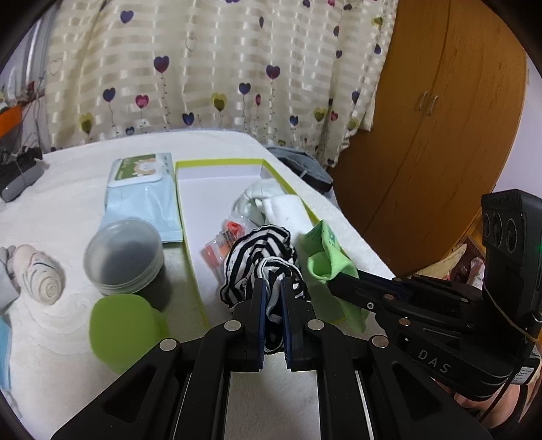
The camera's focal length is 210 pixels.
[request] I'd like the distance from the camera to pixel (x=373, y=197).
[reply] approximately 923mm
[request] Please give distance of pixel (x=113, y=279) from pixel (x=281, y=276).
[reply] approximately 115mm
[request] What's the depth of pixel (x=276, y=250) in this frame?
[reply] approximately 137mm
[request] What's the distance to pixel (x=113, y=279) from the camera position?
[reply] approximately 111mm
